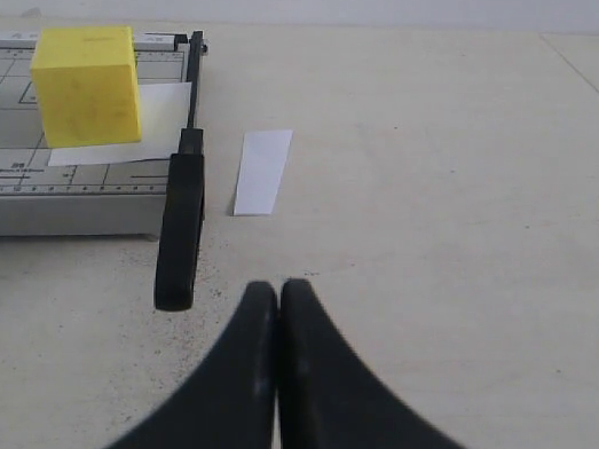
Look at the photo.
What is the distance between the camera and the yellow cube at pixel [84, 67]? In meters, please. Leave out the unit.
0.35
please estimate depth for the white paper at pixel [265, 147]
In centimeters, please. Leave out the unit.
46
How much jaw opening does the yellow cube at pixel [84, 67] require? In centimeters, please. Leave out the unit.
6
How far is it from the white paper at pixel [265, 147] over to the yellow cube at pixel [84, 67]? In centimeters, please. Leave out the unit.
16
